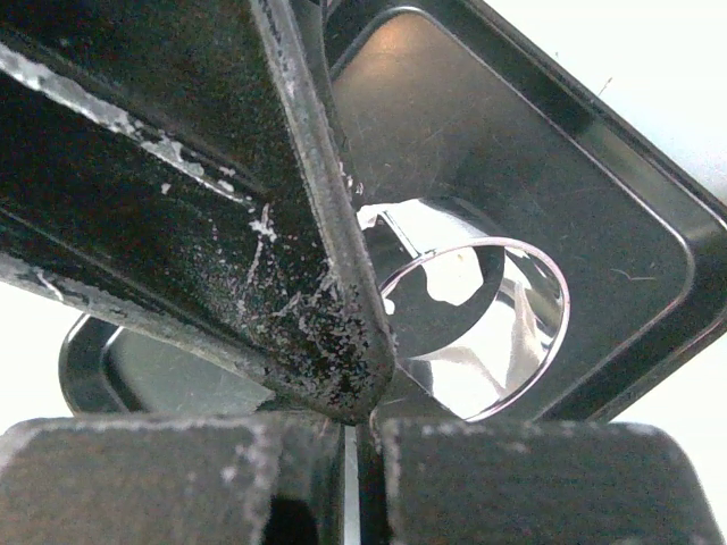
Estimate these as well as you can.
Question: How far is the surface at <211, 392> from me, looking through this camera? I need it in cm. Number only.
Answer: 31.0

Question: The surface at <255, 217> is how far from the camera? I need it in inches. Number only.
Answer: 2.5

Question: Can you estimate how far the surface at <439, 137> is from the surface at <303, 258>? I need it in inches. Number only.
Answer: 8.3

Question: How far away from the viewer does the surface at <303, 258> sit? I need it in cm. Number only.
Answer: 6.6

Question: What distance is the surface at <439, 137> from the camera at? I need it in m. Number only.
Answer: 0.260

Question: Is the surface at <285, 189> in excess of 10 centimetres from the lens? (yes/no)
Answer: No.

